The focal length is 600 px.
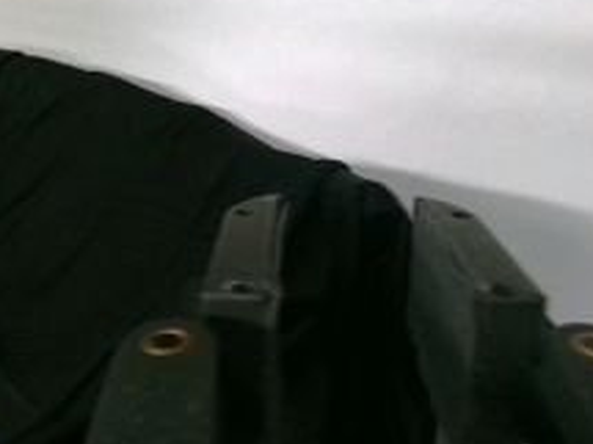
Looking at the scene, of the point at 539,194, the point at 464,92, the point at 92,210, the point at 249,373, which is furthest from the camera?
the point at 92,210

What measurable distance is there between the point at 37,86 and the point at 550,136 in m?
0.180

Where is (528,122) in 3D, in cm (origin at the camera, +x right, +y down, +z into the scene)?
(5.9, -2.5, 15.3)

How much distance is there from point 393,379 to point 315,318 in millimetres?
19

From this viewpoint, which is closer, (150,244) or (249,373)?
(249,373)

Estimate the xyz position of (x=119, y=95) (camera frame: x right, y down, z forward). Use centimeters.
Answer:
(-6.3, -4.5, 21.1)

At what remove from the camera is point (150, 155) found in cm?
19.1

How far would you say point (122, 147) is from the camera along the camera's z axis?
0.197m

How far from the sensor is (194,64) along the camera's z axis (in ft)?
0.728

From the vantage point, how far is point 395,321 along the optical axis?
10.9cm

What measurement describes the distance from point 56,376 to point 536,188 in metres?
0.136

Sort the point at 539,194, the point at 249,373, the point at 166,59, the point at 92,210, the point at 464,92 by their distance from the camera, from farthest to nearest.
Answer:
the point at 166,59, the point at 92,210, the point at 464,92, the point at 539,194, the point at 249,373

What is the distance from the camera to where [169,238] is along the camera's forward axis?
173 millimetres

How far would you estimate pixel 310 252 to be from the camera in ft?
0.421

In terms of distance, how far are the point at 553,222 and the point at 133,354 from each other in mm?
108

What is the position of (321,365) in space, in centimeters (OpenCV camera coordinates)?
(0.4, 2.6, 10.9)

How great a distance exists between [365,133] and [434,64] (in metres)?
0.028

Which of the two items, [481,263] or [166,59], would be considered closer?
[481,263]

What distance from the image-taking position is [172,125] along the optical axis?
0.640ft

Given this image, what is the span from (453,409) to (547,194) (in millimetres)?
84

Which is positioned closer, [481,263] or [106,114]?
[481,263]

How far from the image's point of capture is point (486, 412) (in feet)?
0.234

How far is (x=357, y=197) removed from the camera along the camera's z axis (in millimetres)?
129
